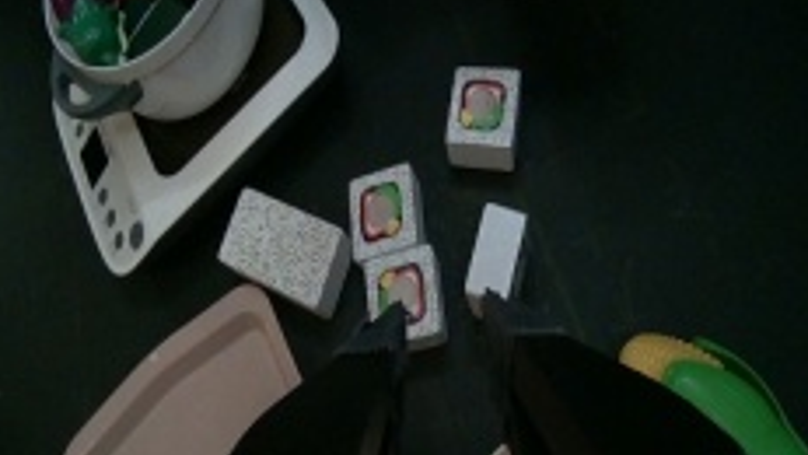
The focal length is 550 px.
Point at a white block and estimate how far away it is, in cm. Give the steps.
Position in the image: (299, 257)
Endpoints: (230, 227), (345, 278)
Size in the image = √((345 - 230)² + (278 - 227)²) = 126 px
True size ≈ 7.4 cm
Distance from the camera = focal length × true size / size in the image = 550 × 7.4 / 126 = 32.3 cm
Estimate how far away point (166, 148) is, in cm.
33.5
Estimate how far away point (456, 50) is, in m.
0.343
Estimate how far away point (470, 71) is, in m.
0.311
